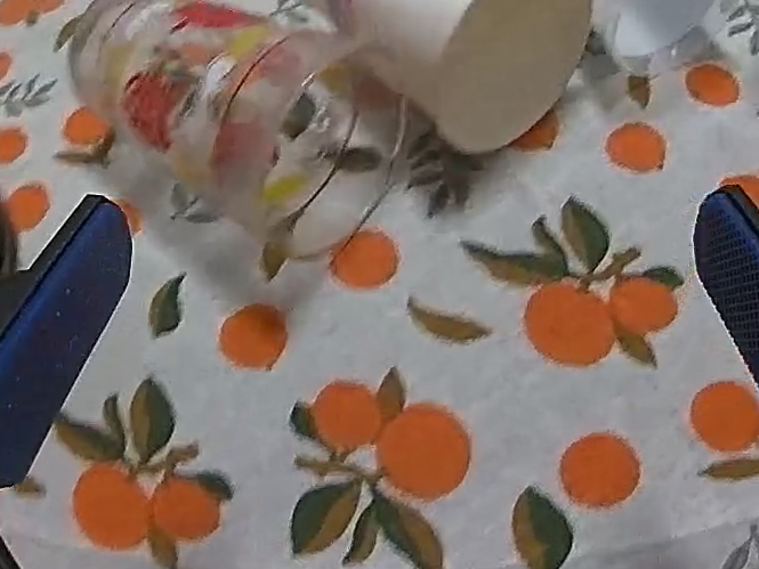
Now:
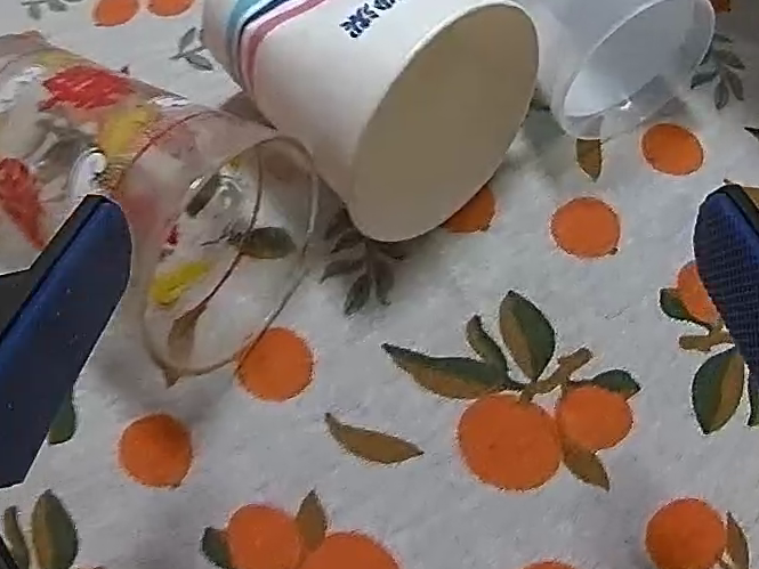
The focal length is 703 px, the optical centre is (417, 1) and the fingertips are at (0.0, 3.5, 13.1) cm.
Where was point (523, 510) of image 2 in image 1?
[580, 385]
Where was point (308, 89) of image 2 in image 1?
[399, 15]
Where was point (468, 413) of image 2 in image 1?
[533, 299]
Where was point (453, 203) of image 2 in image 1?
[522, 125]
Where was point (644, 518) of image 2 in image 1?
[688, 396]
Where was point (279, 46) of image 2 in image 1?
out of view
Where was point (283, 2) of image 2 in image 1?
out of view
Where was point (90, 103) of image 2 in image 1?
[216, 24]
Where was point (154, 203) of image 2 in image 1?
[257, 127]
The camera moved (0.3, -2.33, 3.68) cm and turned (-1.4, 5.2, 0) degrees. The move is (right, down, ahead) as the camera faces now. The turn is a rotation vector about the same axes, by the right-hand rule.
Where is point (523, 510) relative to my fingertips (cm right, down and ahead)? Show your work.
Same point in image 1: (580, 385)
Lens distortion: too large to triangulate
Estimated depth ≈ 13.6 cm
Right of the camera ≈ 2.6 cm
Down from the camera ≈ 12.4 cm
Offset = (right, down, depth) − fingertips = (2.6, 12.4, 13.6) − (0.0, 3.5, 13.1) = (2.6, 8.9, 0.5) cm
If I closed now, would that point be between the fingertips? no
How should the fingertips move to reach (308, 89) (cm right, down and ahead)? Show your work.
Same point in image 1: (399, 15)
Lens distortion: small
Without the rotation = (399, 15) rotated by (1.4, -5.2, 0) degrees = (335, -2)
Disparity in y = -2 − 89 = -91 px
Pixels from centre = -2 − 1 = -3 px
Depth = (focal length × move down − pixels from centre × move ahead) ÷ disparity = (703 × (-2.33) − (-3) × 3.68) ÷ (-91) = (-1637.99 − (-11.04)) ÷ (-91) = -1626.95 ÷ (-91) = 17.9 cm
Right of the camera = (x − centre x) × depth ÷ focal length = (308 − 417) × 17.9 ÷ 703 = -2.8 cm
Down from the camera = (y − centre y) × depth ÷ focal length = (89 − 1) × 17.9 ÷ 703 = 2.2 cm
Offset = (right, down, depth) − fingertips = (-2.8, 2.2, 17.9) − (0.0, 3.5, 13.1) = (-2.8, -1.3, 4.8) cm
If I closed now, would that point be between the fingertips? no
